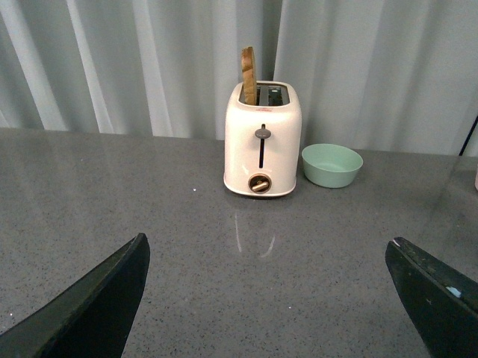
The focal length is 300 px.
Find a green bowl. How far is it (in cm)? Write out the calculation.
Position in the image: (324, 171)
Edge pixels: (304, 165), (361, 165)
Apparent size = 361 - 304 = 57 px
Real size ≈ 11.3 cm
Depth = focal length · real size / apparent size = 300 · 11.3 / 57 = 59.5 cm
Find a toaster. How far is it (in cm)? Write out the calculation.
Position in the image: (263, 130)
Edge pixels: (224, 137), (300, 140)
Apparent size = √((300 - 224)² + (140 - 137)²) = 76 px
Real size ≈ 12.4 cm
Depth = focal length · real size / apparent size = 300 · 12.4 / 76 = 48.9 cm
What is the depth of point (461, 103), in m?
0.649
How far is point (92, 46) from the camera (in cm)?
65.8
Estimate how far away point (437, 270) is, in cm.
7.9
